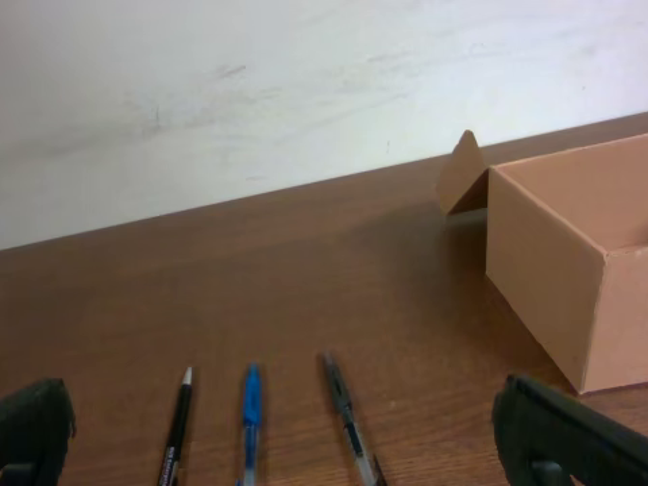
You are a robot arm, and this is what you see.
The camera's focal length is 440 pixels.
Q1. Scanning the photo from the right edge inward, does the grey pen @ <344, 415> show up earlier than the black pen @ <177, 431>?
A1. Yes

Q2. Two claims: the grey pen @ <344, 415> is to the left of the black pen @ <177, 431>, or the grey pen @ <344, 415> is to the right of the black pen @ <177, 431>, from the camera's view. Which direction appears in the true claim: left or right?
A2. Right

